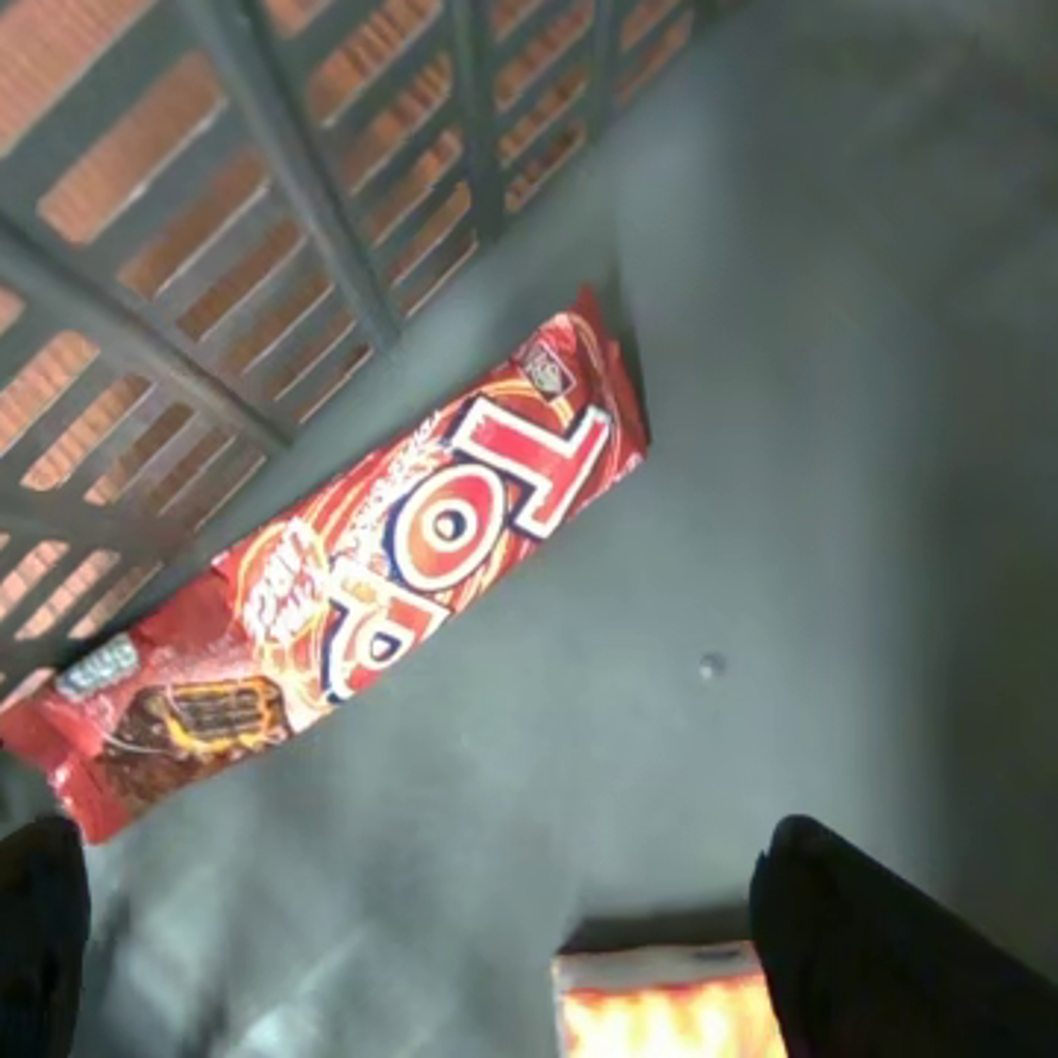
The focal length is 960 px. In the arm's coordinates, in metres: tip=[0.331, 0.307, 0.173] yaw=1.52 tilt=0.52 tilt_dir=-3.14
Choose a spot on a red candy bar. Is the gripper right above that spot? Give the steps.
Red candy bar: at (336, 589)
Where the gripper would land: (428, 698)
Offset right in the picture ≈ -0.022 m
Offset up in the picture ≈ 0.028 m
Picture right, in the arm's axes = (cos(yaw), sin(yaw)) = (cos(1.52), sin(1.52)) = (0.051, 0.999)
Picture up, in the arm's axes = (-sin(yaw), cos(yaw)) = (-0.999, 0.051)
Move = offset right × picture right + offset up × picture up = -0.022 × (0.051, 0.999) + 0.028 × (-0.999, 0.051) = (-0.029, -0.021) m
New position = tip + move = (0.331, 0.307) + (-0.029, -0.021) = (0.302, 0.286) m
Distance to move = √((-0.029)² + (-0.021)²) = 0.036 m
Lined up (within 0.02 m)? 0.036 ≥ 0.02, so no
